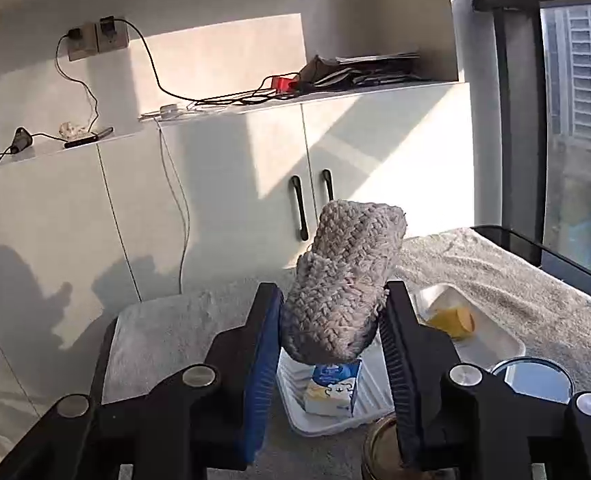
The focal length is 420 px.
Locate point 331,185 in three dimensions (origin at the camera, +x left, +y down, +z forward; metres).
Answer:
(-0.071, -0.106, 0.821)

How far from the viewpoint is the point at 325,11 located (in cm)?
108.2

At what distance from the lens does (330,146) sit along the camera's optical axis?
796 millimetres

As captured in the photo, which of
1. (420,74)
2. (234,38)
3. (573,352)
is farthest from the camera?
(234,38)

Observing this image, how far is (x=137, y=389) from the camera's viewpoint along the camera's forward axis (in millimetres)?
510

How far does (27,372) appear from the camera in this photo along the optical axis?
0.803 meters

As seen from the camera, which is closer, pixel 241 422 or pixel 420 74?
pixel 241 422

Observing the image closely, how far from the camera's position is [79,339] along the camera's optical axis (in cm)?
80.7

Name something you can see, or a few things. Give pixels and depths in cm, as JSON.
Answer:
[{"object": "mug", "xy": [530, 380], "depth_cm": 27.6}, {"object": "grey knitted slipper", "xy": [342, 280], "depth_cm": 12.0}, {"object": "white tray", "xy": [496, 342], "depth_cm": 46.9}]

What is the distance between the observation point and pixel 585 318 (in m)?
0.477

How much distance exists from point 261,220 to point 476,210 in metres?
0.506

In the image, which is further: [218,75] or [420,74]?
[218,75]

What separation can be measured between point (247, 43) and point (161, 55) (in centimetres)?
24.1

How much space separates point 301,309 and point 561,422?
73 mm

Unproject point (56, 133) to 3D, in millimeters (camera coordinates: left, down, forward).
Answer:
(669, -273, 1012)

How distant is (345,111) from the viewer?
780 millimetres

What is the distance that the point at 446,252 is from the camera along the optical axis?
73.3 centimetres

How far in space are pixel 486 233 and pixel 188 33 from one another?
899 mm
